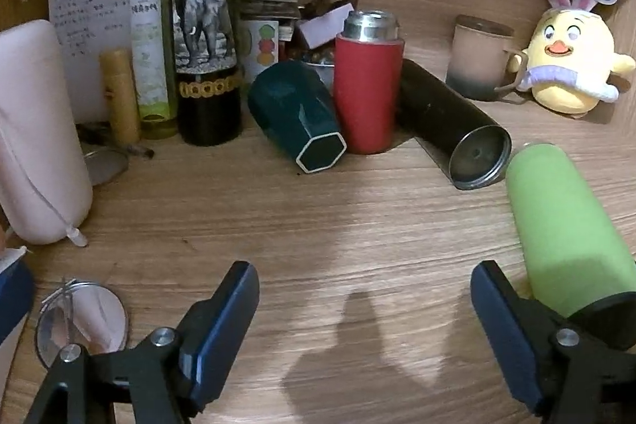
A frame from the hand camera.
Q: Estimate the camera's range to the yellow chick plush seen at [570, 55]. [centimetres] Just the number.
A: 42.7
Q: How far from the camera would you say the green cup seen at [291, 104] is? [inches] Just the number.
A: 10.9
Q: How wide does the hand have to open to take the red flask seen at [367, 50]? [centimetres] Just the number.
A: 5.6
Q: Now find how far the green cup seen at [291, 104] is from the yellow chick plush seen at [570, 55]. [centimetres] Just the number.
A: 40.9
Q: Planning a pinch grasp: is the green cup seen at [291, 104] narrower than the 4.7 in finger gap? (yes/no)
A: yes
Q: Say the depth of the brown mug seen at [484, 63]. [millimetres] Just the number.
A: 451
